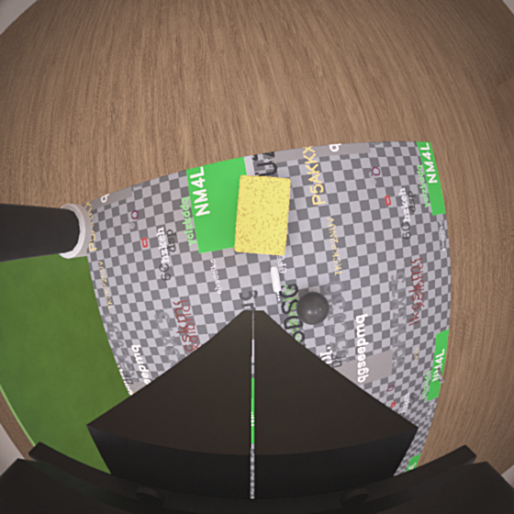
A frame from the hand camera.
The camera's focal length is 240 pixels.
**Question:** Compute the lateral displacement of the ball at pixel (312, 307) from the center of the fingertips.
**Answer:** right: 69mm

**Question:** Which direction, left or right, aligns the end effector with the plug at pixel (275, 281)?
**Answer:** right

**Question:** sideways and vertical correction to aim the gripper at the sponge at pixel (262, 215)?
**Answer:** right: 11mm; up: 77mm

